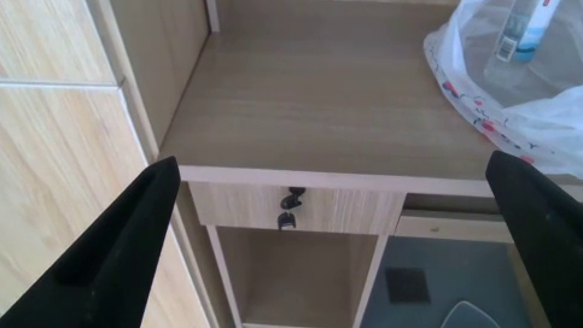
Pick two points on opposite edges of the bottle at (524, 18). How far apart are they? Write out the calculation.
Physical size ~ 5.3 cm
Opposite edges: (509, 12), (546, 27)
Size in the image = sqrt((546 - 509)**2 + (27 - 12)**2) = 40 px
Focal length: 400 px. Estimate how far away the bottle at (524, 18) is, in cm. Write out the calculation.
Distance from the camera = focal length * physical size / size in the image = 400 * 5.3 / 40 = 53.0 cm
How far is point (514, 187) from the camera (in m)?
0.12
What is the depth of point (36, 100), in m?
0.43
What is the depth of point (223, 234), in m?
0.70
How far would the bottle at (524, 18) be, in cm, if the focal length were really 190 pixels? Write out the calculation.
Distance from the camera = focal length * physical size / size in the image = 190 * 5.3 / 40 = 25.2 cm
